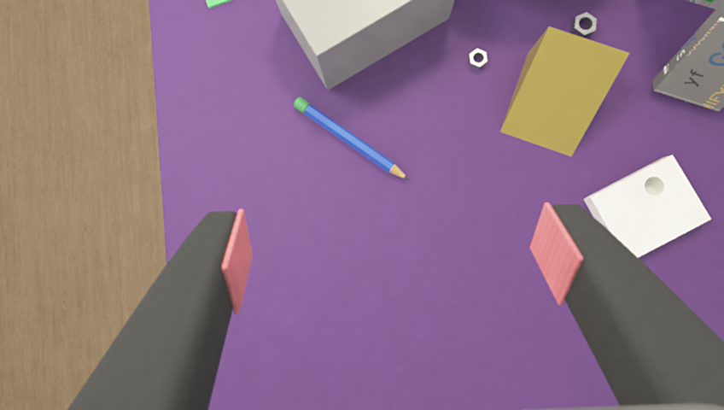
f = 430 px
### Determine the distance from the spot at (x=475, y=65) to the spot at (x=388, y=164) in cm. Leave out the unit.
10.4

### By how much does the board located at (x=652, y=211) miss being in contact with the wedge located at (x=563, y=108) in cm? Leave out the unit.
3.3

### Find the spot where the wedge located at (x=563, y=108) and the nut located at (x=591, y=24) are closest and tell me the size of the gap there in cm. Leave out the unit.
2.4

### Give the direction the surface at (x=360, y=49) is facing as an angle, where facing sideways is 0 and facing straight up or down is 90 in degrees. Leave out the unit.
0

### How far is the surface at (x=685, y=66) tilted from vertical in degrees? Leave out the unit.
29

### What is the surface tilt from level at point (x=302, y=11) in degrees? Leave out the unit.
0

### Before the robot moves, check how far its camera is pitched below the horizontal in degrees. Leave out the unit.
85

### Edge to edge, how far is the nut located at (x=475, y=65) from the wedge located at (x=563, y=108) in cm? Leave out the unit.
2.9

